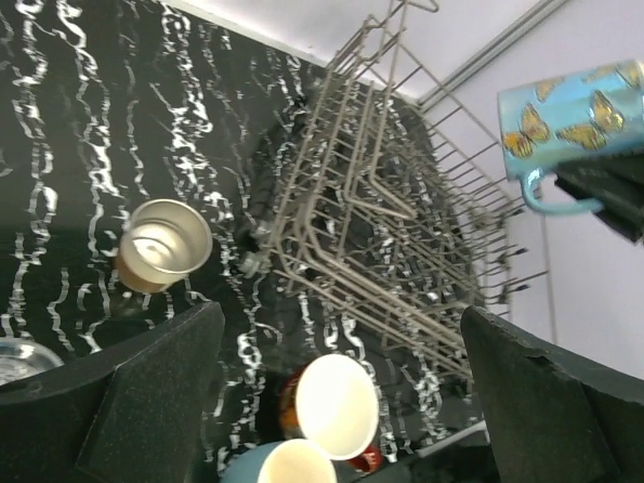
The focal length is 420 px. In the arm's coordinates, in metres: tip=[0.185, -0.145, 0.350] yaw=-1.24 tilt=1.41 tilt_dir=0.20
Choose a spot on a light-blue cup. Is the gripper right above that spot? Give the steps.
Light-blue cup: at (279, 481)
Where the gripper would land: (111, 421)
Gap right in the image ≈ 0.149 m
Gap up in the image ≈ -0.046 m
Image right, in the arm's axes = (cos(yaw), sin(yaw)) = (cos(-1.24), sin(-1.24)) = (0.325, -0.946)
Image up, in the arm's axes = (-sin(yaw), cos(yaw)) = (0.946, 0.325)
Move = gap right × image right + gap up × image up = 0.149 × (0.325, -0.946) + (-0.046) × (0.946, 0.325) = (0.005, -0.156) m
Goal = tip + move = (0.185, -0.145) + (0.005, -0.156) = (0.190, -0.301) m
Distance to move = √(0.005² + (-0.156)²) = 0.156 m
Lined up (within 0.02 m)? 0.156 ≥ 0.02, so no
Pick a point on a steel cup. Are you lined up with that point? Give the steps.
Steel cup: at (167, 240)
Where the gripper would land: (111, 421)
Gap right in the image ≈ 0.003 m
Gap up in the image ≈ 0.184 m
Image right, in the arm's axes = (cos(yaw), sin(yaw)) = (cos(-1.24), sin(-1.24)) = (0.325, -0.946)
Image up, in the arm's axes = (-sin(yaw), cos(yaw)) = (0.946, 0.325)
Move = gap right × image right + gap up × image up = 0.003 × (0.325, -0.946) + 0.184 × (0.946, 0.325) = (0.175, 0.057) m
Goal = tip + move = (0.185, -0.145) + (0.175, 0.057) = (0.360, -0.088) m
Distance to move = √(0.175² + 0.057²) = 0.184 m
Lined up (within 0.02 m)? 0.184 ≥ 0.02, so no
